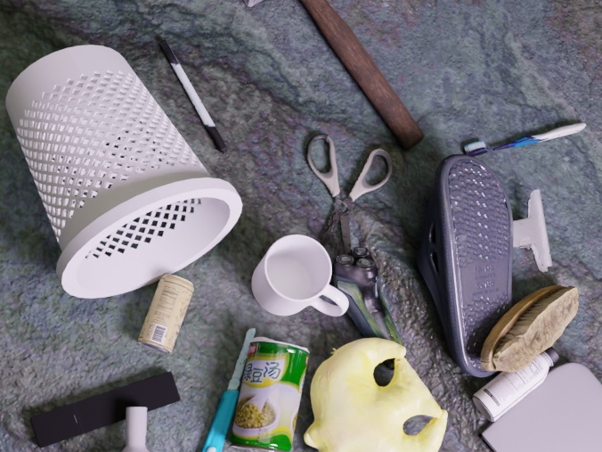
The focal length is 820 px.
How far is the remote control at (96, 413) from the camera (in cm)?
87.0
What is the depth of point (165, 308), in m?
0.87
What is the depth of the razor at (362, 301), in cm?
95.3
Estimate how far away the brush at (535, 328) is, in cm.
98.9
